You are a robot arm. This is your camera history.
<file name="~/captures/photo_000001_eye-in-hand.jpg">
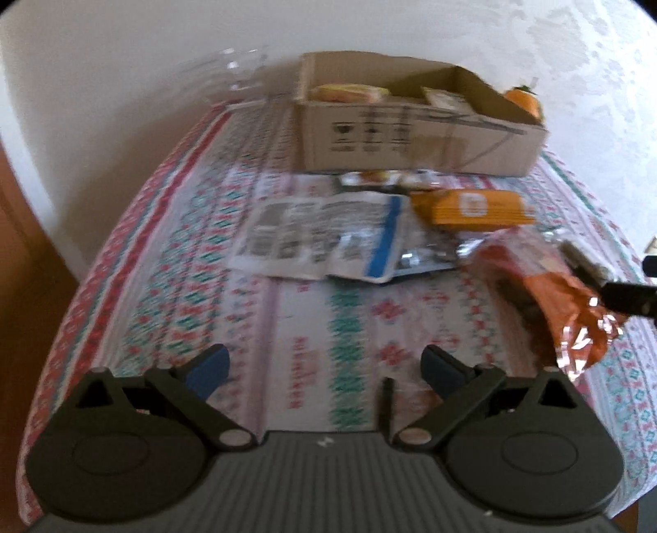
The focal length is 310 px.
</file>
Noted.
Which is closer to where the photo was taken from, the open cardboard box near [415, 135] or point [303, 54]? open cardboard box near [415, 135]
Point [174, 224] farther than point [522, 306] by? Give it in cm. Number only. 6
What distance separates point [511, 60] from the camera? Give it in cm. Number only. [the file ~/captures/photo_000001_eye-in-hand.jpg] 35
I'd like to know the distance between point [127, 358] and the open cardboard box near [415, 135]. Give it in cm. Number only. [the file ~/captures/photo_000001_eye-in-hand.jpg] 27
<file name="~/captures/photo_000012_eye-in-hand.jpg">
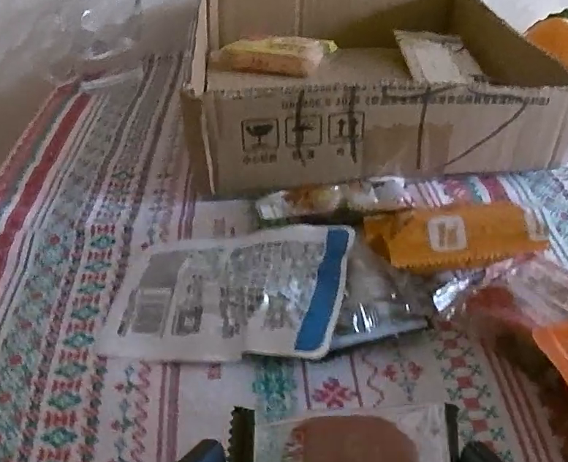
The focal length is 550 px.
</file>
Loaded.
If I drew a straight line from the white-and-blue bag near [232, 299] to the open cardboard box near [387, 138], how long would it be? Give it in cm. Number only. 14
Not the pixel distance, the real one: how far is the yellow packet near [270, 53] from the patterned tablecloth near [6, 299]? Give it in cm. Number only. 28
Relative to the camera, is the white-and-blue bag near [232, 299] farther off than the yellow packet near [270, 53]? no
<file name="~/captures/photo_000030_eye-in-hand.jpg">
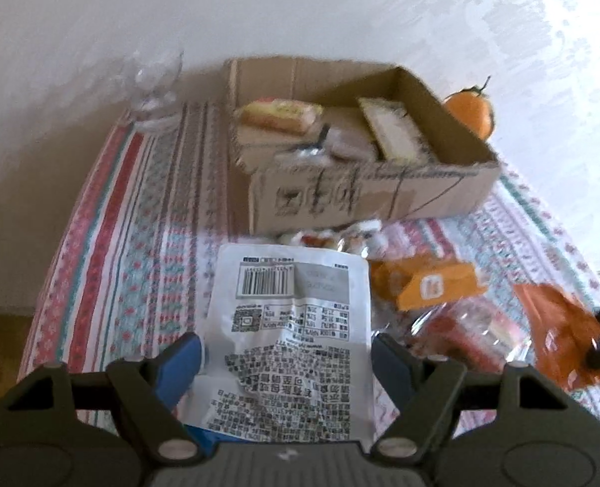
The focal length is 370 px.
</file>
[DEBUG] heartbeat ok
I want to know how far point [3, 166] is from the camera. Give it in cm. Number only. 46
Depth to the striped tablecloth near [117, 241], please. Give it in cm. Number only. 30
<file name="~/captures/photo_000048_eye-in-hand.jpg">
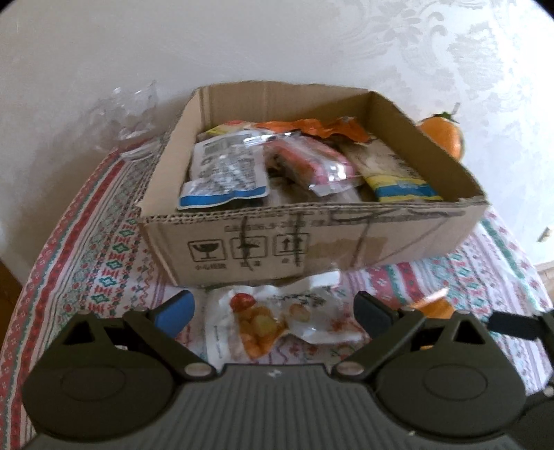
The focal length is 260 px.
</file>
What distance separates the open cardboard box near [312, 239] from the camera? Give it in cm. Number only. 15
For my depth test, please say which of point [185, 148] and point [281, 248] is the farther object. point [185, 148]
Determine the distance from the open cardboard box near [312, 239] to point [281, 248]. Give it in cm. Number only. 2
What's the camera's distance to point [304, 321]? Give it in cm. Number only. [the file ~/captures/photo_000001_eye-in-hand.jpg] 17
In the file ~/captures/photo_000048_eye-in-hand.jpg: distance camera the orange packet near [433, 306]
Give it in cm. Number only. 14
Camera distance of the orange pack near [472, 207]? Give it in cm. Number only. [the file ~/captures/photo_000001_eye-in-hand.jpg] 17
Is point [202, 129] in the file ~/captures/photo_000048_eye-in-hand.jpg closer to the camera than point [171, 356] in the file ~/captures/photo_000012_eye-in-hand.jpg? no
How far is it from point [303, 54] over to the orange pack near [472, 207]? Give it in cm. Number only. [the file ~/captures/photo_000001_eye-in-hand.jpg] 36
